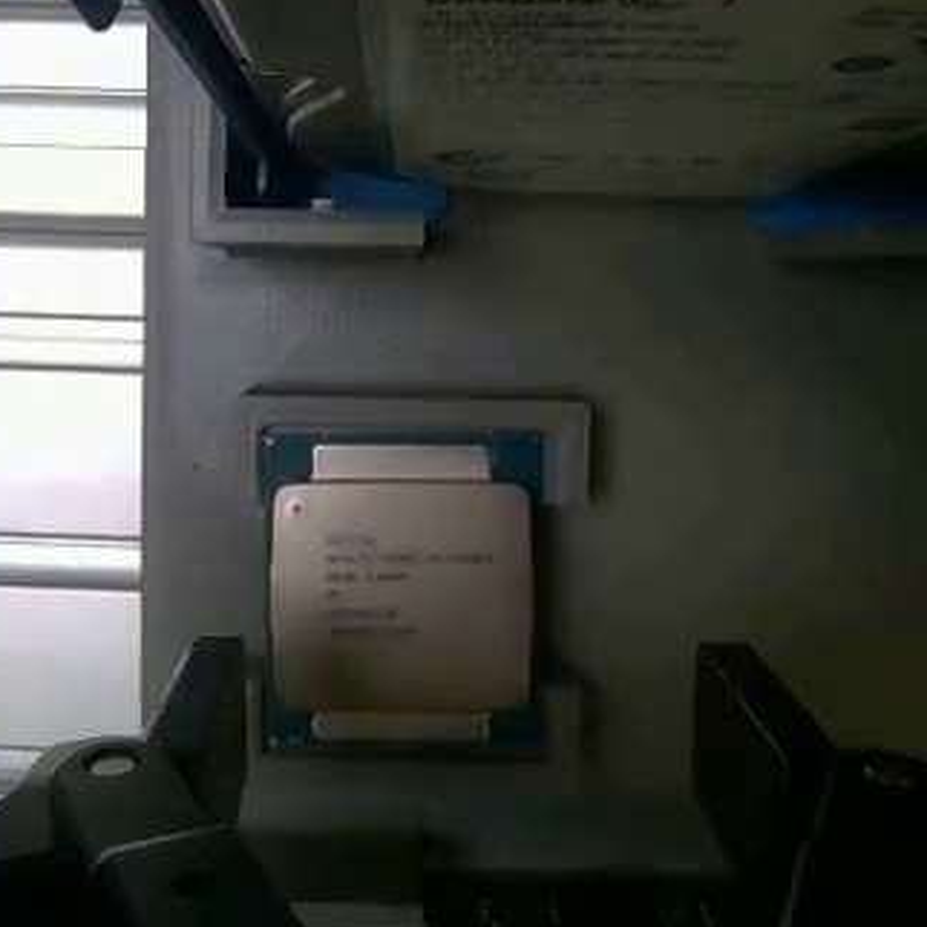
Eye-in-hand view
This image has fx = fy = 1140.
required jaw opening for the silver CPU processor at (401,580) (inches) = 1.7
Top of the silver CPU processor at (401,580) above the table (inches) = 0.6
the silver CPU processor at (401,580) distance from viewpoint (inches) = 7.2
